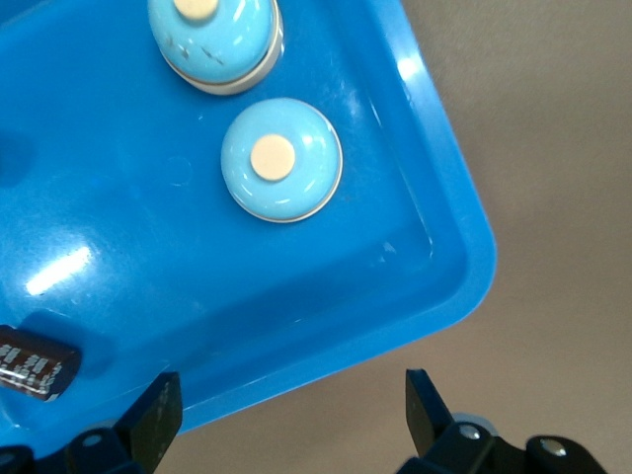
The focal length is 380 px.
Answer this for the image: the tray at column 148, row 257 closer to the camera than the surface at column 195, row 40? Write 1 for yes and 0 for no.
0
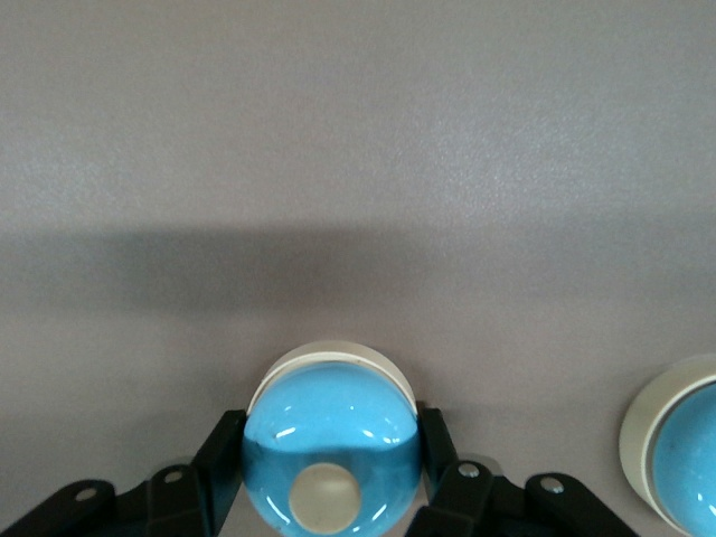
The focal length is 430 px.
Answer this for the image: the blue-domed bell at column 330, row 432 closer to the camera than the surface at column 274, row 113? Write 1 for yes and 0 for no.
1
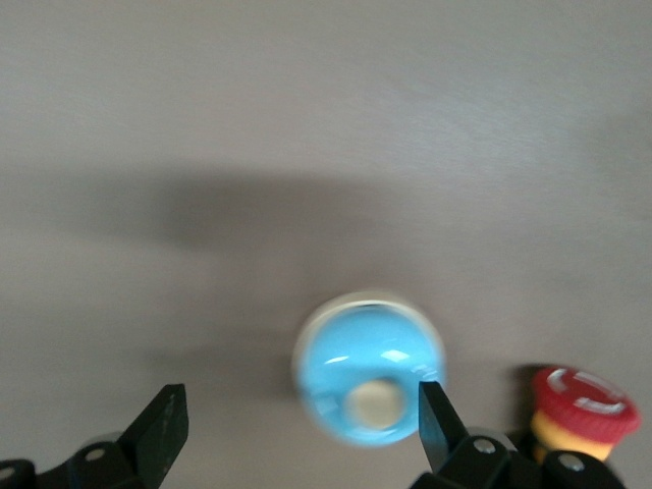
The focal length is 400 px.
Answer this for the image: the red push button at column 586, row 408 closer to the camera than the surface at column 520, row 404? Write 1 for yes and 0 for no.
1
